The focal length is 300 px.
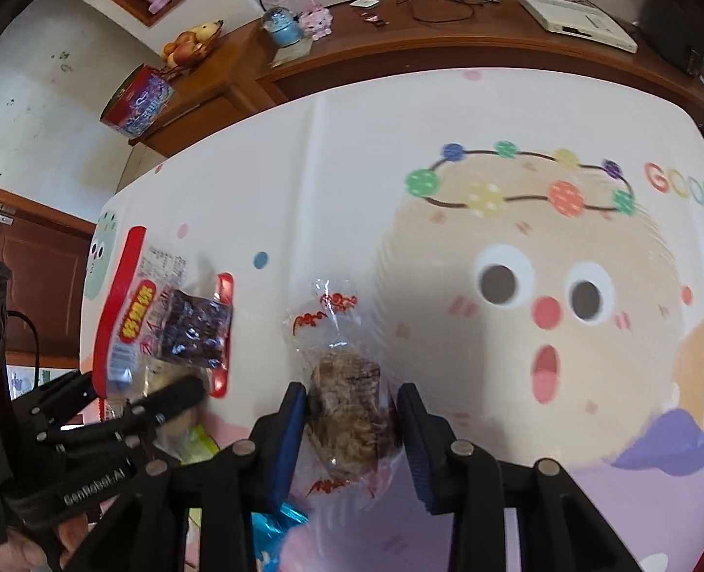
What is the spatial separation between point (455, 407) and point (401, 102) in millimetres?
173

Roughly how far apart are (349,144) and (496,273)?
110 millimetres

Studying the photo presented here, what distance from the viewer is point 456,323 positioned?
12.4 centimetres

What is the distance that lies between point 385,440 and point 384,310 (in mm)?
59

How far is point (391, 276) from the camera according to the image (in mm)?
139

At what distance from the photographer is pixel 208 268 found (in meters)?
0.18

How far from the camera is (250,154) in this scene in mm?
193

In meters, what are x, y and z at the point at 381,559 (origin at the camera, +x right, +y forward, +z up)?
(0.016, 0.107, -0.142)

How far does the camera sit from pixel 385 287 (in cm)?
13.9

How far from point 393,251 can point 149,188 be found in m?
0.26

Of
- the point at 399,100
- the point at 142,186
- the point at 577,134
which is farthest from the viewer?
the point at 142,186

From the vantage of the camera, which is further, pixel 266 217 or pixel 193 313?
pixel 266 217

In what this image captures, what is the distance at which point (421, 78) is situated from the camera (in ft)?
0.52

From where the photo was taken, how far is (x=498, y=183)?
130 mm

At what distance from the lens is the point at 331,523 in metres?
0.12

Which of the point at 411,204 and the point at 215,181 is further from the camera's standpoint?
the point at 215,181

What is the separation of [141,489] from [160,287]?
0.10 meters

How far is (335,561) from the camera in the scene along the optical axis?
4.48 inches

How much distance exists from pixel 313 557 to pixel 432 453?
0.412 ft

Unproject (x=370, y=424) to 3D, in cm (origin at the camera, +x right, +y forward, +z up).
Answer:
(0.7, 10.2, -5.1)

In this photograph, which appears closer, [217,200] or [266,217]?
[266,217]

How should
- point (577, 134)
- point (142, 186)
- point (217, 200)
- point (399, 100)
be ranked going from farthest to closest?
point (142, 186) > point (217, 200) > point (399, 100) > point (577, 134)

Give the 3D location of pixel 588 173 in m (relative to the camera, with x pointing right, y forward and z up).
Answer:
(0.125, 0.113, 0.064)
